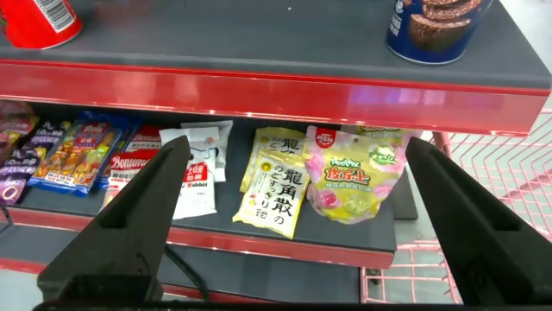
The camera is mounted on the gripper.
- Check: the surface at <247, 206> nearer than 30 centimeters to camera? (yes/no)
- No
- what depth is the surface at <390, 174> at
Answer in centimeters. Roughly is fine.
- 48 centimeters
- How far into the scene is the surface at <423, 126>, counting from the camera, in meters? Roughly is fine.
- 0.25 meters
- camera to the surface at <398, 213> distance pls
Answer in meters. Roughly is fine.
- 1.08 meters
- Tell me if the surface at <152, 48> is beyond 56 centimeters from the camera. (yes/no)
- No
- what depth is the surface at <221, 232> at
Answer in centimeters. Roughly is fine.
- 61 centimeters
